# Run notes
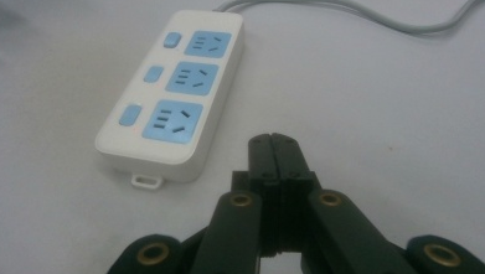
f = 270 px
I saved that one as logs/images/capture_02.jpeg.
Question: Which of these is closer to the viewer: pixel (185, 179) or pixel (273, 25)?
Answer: Pixel (185, 179) is in front.

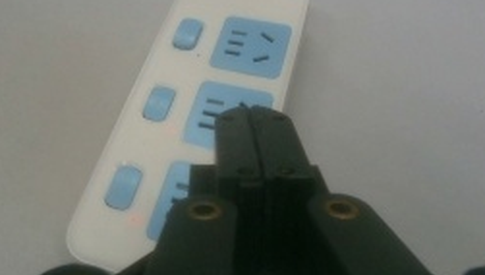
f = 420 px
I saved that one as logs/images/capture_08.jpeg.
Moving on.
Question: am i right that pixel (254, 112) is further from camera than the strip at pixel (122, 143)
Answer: No

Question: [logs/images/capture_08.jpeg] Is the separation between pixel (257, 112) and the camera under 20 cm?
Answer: Yes

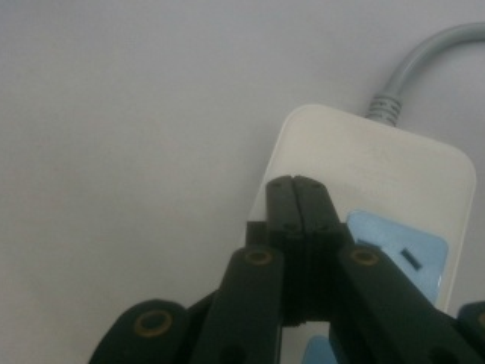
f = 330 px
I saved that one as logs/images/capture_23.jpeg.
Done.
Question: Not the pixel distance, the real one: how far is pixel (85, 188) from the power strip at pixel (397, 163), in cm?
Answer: ~13.0 cm

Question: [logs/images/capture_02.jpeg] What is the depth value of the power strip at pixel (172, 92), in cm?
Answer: About 20.2 cm from the camera.

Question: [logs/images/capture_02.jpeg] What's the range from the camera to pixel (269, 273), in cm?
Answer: 15.7 cm, roughly.

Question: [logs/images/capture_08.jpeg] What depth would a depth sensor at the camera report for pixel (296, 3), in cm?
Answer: The camera is 21.9 cm from pixel (296, 3).

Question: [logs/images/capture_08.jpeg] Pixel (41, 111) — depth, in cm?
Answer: Estimated at 22.4 cm.

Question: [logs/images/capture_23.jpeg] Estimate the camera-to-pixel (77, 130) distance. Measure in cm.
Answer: Looks like 15.7 cm.

